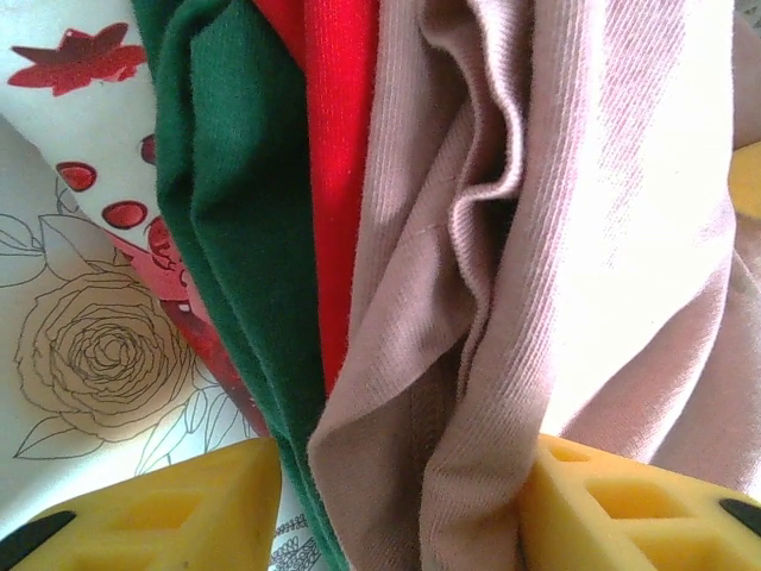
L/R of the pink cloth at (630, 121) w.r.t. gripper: right
